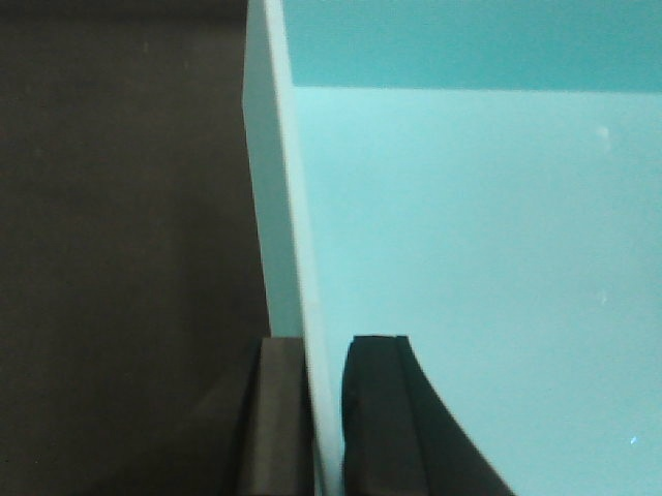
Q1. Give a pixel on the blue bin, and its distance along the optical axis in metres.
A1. (465, 258), 0.22 metres

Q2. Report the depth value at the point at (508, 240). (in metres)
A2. 0.23 metres

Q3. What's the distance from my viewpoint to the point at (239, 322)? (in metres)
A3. 0.52 metres

